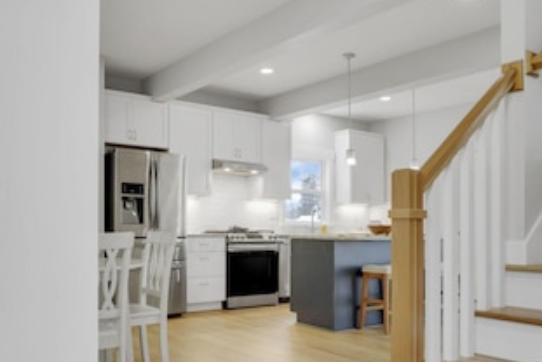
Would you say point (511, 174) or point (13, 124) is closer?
point (13, 124)

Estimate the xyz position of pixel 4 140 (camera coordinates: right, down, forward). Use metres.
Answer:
(-0.67, -0.10, 1.25)

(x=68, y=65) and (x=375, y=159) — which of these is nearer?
(x=68, y=65)

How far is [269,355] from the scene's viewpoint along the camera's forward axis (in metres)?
3.72

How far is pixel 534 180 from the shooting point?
2710mm

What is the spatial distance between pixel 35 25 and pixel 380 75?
4.96m

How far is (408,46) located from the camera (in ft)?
17.7

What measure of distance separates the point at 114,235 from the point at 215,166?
392 centimetres

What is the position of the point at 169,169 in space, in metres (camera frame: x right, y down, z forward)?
(-1.16, -0.11, 5.76)

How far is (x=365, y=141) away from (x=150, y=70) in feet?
12.3

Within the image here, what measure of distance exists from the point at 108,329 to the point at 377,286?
3.21m

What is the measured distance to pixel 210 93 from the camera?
22.6 feet

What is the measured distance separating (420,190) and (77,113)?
132 cm

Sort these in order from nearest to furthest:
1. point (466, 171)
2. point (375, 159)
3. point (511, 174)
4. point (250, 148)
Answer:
point (466, 171)
point (511, 174)
point (250, 148)
point (375, 159)

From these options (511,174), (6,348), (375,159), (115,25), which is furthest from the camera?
(375,159)

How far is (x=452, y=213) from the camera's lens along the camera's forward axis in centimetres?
210

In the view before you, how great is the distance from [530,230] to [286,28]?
2.49 m

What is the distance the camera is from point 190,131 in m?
6.34

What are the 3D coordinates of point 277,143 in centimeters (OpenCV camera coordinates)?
(7, -49, 721)

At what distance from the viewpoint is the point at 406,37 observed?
5.14 m

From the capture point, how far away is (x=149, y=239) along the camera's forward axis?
10.6 feet

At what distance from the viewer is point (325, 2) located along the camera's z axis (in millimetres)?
3975
